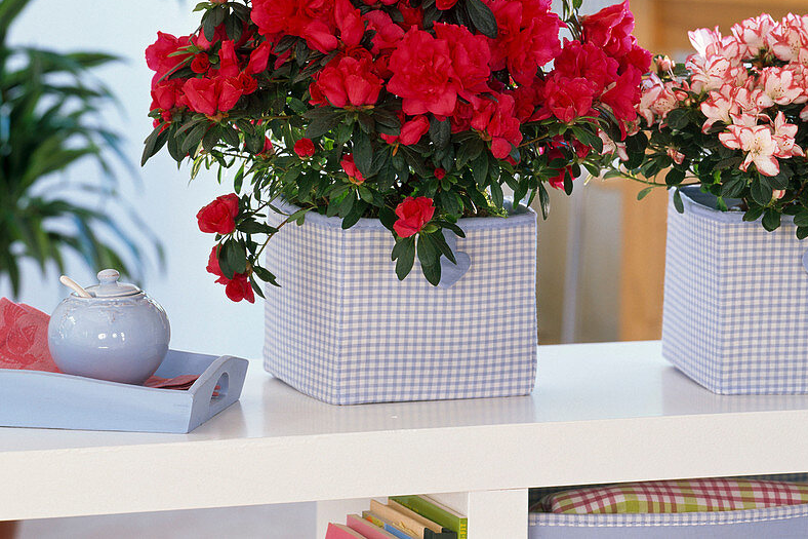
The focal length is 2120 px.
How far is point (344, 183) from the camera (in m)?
1.636
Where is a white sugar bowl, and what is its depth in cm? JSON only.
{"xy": [109, 332], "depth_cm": 162.2}
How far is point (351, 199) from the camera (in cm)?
161.8
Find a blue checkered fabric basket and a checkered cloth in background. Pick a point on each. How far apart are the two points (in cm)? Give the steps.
Blue checkered fabric basket: at (401, 319), depth ≈ 166.6 cm
Checkered cloth in background: at (694, 496), depth ≈ 172.8 cm
Gap in the image plane ≈ 27.9 cm
Depth gap = 172.8 − 166.6 = 6.2 cm
Straight-line distance = √(gap in the image plane² + depth gap²) = √(27.9² + 6.2²) = 28.6 cm
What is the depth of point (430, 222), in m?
1.628
